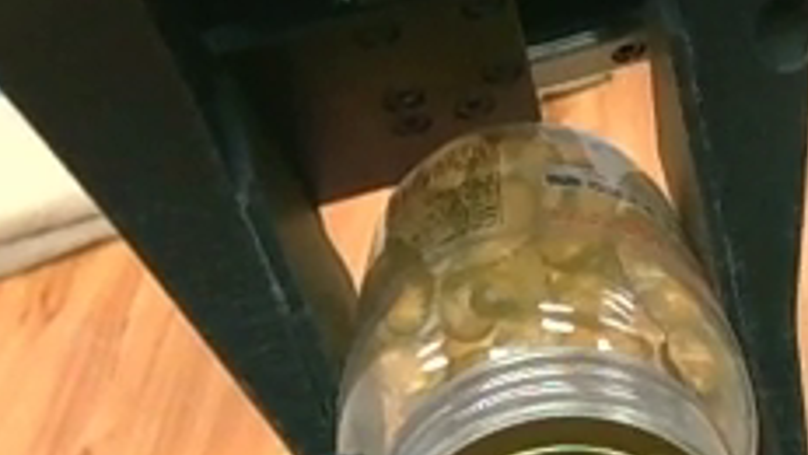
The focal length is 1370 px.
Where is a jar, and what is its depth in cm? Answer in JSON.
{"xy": [543, 404], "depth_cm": 13.2}
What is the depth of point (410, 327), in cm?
15.4
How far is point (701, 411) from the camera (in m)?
0.14
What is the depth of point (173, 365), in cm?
53.7
